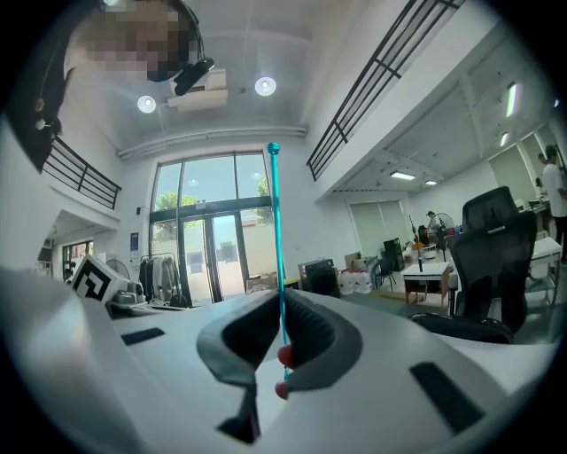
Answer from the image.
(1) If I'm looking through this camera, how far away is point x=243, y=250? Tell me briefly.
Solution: About 3.18 meters.
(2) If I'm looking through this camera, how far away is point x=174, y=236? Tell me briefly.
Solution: About 2.88 meters.
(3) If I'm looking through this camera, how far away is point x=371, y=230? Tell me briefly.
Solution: About 3.83 meters.
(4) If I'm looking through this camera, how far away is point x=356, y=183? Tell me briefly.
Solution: About 3.34 meters.
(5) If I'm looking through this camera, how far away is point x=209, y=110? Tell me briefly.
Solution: About 2.79 meters.
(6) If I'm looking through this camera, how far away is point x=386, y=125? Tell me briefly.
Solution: About 1.27 meters.
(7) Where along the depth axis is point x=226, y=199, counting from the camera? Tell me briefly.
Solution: Estimated at 3.38 meters.
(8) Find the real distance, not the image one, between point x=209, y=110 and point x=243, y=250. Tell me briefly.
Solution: Looks like 4.02 meters.
